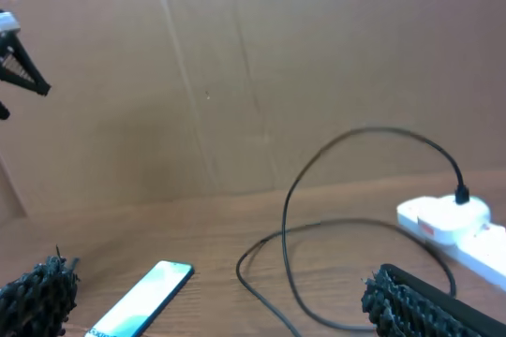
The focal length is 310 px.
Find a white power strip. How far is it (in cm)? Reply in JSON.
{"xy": [452, 225], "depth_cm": 33.7}
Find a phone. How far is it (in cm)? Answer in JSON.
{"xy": [129, 317], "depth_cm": 39.8}
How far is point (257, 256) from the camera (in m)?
0.461
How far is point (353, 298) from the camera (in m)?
0.341
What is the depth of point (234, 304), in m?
0.382
